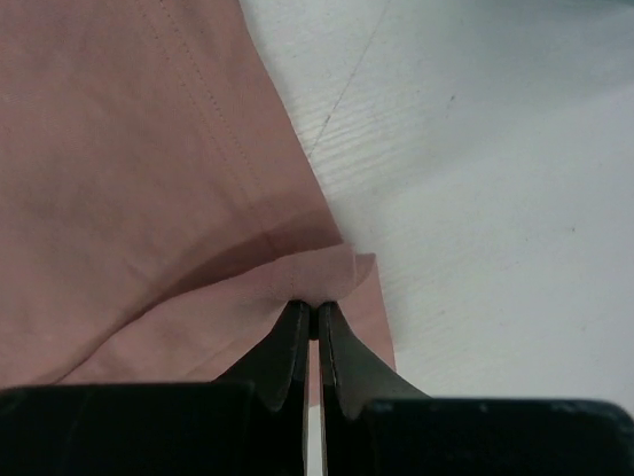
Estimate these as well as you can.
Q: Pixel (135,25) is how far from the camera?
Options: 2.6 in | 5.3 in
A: 5.3 in
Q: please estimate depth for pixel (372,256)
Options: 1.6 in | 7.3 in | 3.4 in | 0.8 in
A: 7.3 in
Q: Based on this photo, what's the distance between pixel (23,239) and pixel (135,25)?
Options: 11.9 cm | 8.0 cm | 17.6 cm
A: 8.0 cm
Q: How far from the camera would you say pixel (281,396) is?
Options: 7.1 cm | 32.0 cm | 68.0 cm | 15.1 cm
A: 7.1 cm
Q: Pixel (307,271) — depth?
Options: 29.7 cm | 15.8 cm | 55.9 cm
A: 15.8 cm
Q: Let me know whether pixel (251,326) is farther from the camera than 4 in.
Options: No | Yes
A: Yes
